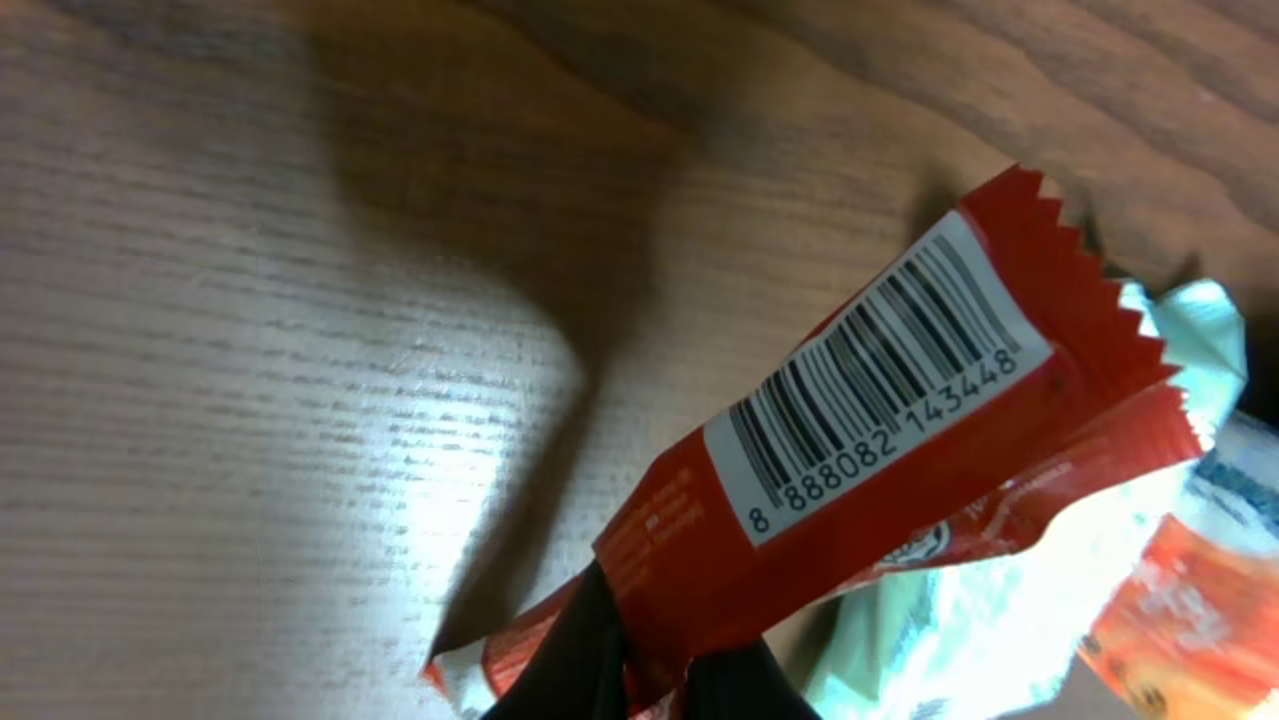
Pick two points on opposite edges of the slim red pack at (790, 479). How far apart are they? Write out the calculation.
Real span ≈ 6.1 cm
Opposite edges: (608, 577), (1117, 304)
Apparent span = √((1117 - 608)² + (577 - 304)²) = 578 px
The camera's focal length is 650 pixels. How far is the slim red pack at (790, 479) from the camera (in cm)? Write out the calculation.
Distance from the camera = focal length × real span / apparent span = 650 × 6.1 / 578 = 6.9 cm
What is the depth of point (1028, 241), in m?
0.063
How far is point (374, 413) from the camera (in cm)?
11.5
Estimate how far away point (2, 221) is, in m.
0.090
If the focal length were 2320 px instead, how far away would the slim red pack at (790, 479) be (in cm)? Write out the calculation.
Distance from the camera = focal length × real span / apparent span = 2320 × 6.1 / 578 = 24.5 cm
